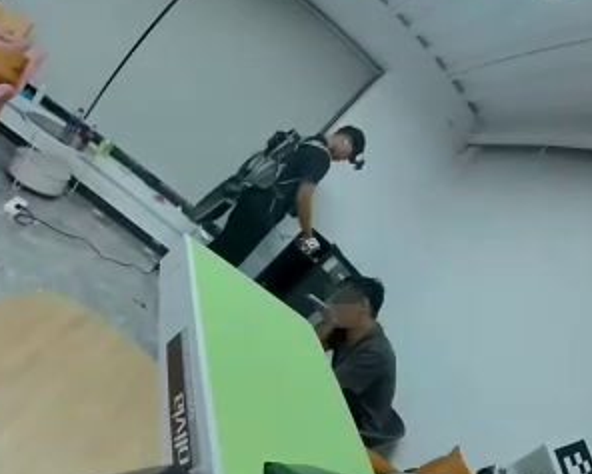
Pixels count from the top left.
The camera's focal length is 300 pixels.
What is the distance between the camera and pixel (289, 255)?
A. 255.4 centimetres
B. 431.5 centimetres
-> A
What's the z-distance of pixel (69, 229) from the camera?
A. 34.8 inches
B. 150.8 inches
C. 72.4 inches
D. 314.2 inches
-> C
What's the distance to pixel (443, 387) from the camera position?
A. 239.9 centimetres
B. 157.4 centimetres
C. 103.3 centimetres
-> B
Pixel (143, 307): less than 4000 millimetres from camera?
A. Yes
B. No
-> A
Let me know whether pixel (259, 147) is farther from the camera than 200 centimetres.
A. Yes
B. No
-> A
